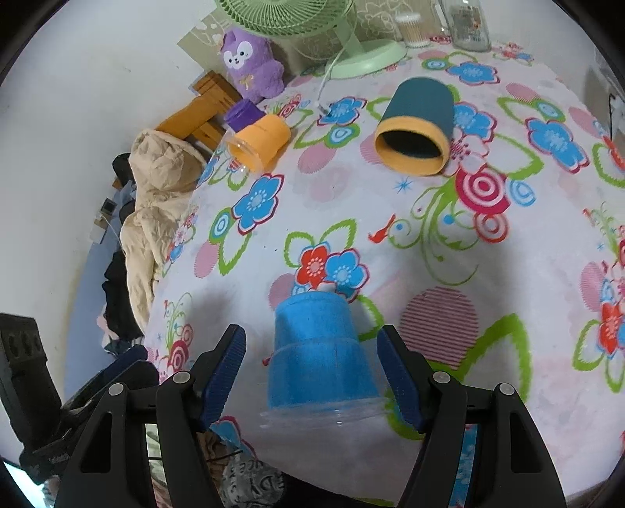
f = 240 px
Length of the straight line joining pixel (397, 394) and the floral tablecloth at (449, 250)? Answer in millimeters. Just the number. 119
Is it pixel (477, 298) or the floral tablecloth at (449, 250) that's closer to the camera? pixel (477, 298)
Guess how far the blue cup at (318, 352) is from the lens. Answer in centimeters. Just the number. 12.1
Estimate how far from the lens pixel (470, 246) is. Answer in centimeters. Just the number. 14.9
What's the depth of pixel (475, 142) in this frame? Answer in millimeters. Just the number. 171
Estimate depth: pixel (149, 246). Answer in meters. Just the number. 0.518
